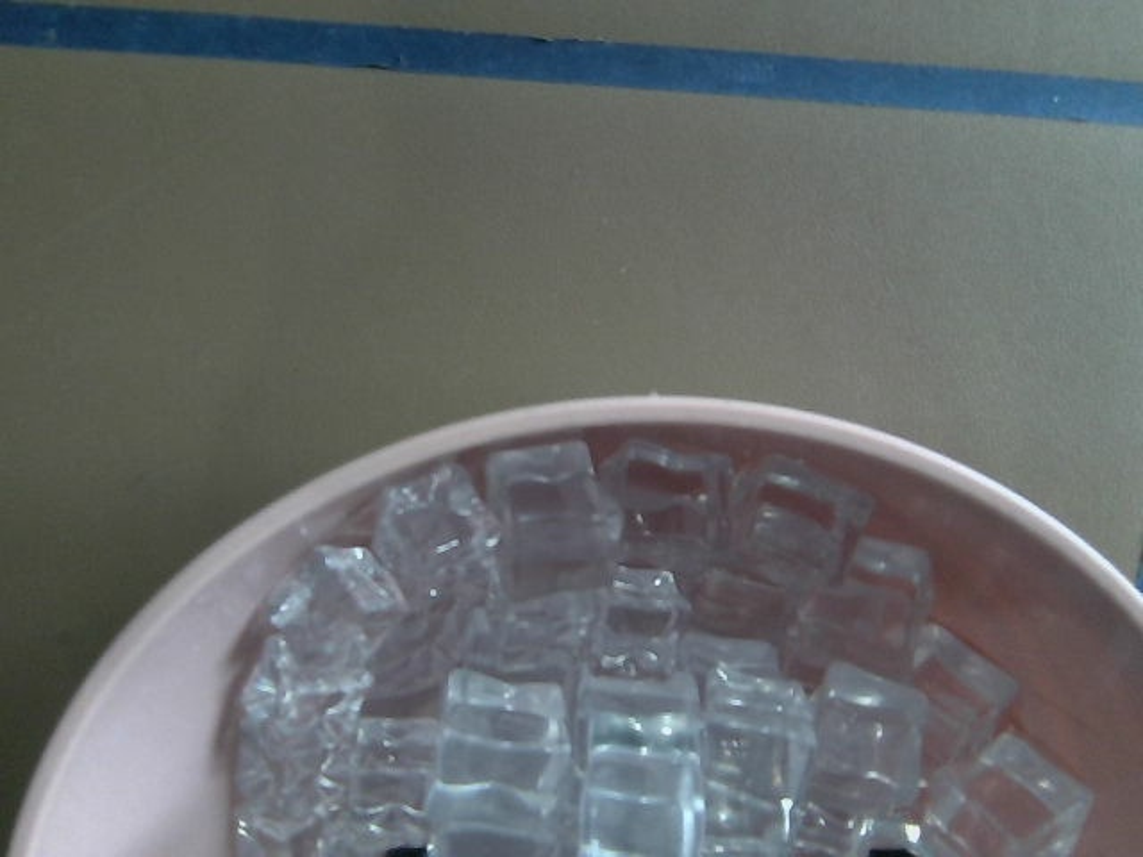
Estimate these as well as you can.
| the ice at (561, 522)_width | 2 centimeters |
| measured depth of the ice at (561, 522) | 16 centimeters |
